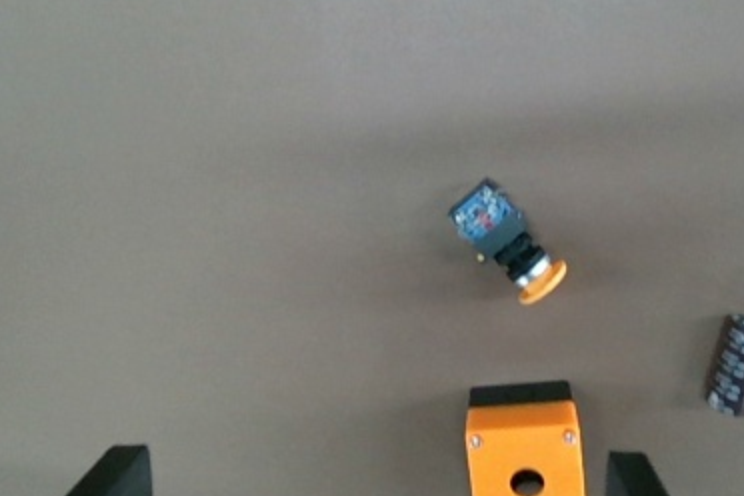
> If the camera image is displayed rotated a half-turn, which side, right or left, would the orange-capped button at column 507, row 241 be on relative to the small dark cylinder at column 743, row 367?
Right
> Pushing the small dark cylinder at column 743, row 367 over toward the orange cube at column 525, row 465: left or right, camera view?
Left
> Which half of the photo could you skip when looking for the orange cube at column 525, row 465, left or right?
Left
